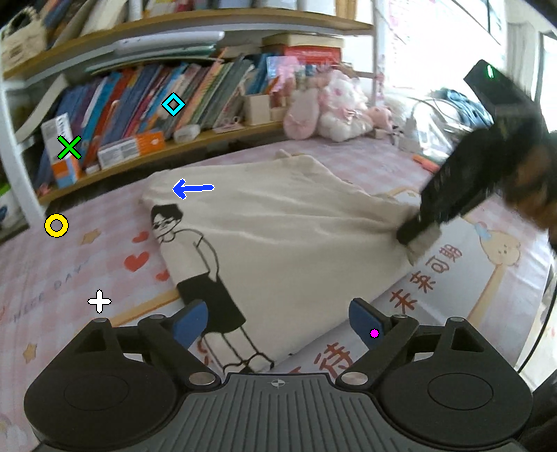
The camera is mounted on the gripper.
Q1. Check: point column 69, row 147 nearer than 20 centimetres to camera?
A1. no

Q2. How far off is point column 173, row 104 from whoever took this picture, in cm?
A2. 50.6 centimetres

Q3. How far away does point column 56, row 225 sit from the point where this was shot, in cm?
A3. 35.2 centimetres

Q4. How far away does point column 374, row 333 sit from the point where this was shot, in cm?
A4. 9.7 centimetres

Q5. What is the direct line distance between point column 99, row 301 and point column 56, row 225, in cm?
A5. 27.5 centimetres

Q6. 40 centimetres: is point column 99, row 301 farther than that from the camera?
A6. no

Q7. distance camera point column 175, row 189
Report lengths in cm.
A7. 34.6 centimetres

